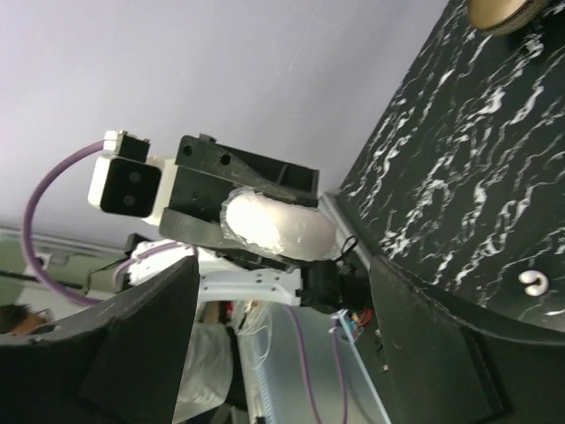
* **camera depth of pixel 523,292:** 40 centimeters
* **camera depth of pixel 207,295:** 54 centimeters
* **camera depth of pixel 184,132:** 71 centimeters
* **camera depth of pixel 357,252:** 70 centimeters
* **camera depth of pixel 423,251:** 55 centimeters
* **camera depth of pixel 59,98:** 62 centimeters
